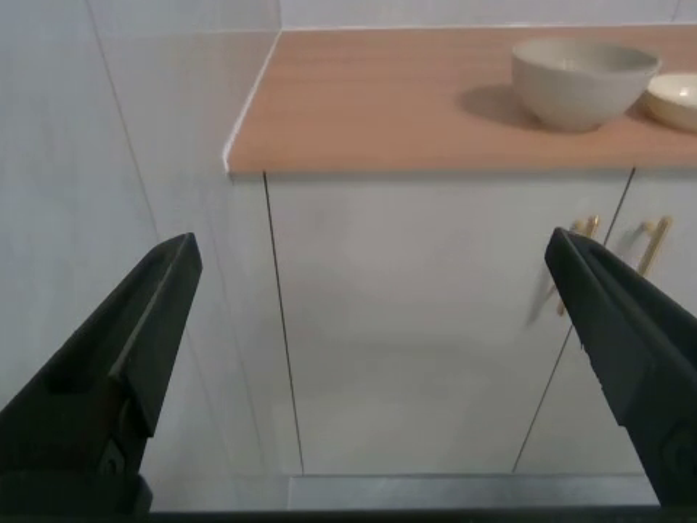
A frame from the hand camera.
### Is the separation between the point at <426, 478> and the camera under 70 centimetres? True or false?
false

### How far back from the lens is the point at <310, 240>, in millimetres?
528 millimetres

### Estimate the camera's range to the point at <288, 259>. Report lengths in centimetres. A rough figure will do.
54 centimetres

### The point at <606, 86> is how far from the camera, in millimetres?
442 millimetres

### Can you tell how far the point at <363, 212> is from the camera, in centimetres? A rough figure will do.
51 centimetres

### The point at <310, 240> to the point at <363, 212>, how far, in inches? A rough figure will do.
3 inches

